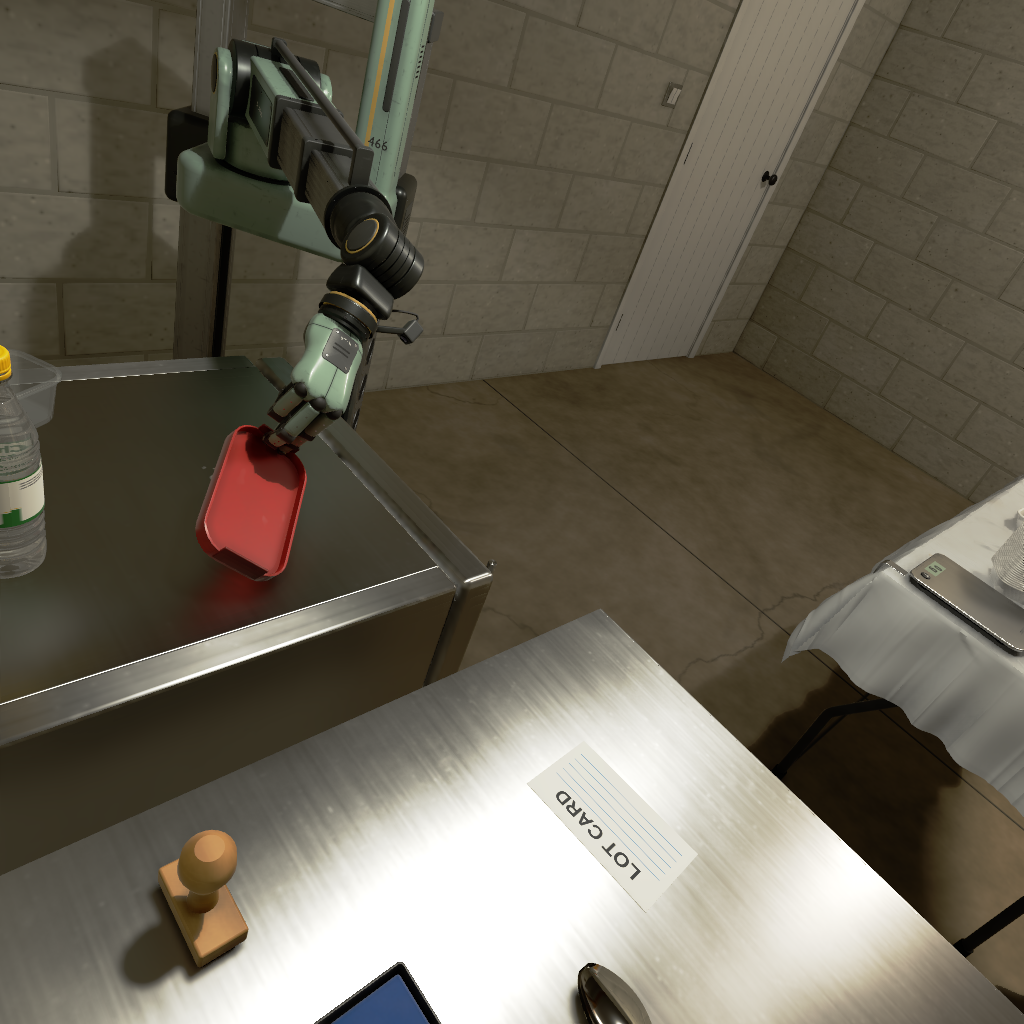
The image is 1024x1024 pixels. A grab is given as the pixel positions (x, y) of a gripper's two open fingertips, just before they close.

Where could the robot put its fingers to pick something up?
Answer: [[156, 879], [253, 877]]

